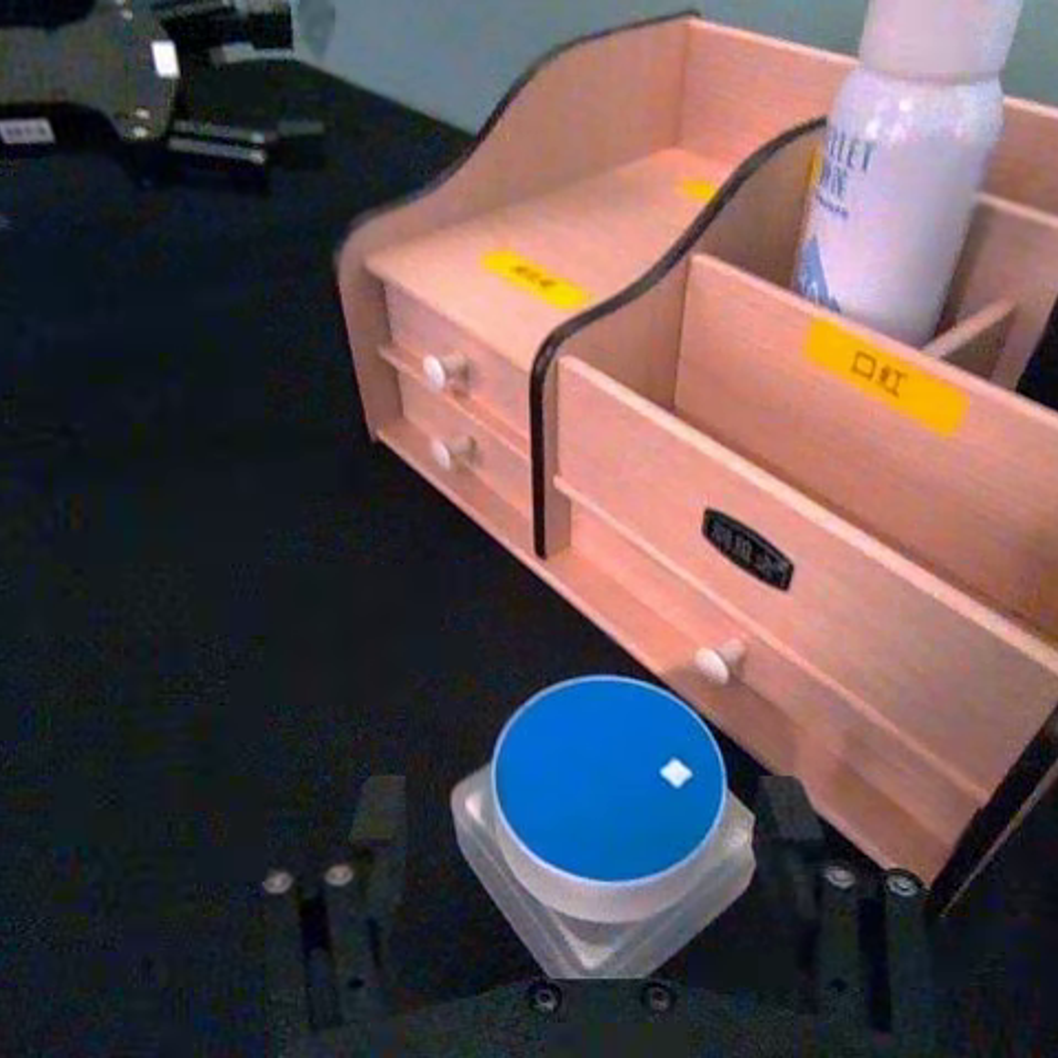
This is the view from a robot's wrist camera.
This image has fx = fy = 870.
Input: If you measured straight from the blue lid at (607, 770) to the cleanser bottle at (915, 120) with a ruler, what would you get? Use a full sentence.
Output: The segment joining the blue lid at (607, 770) and the cleanser bottle at (915, 120) has a length of 17.9 cm.
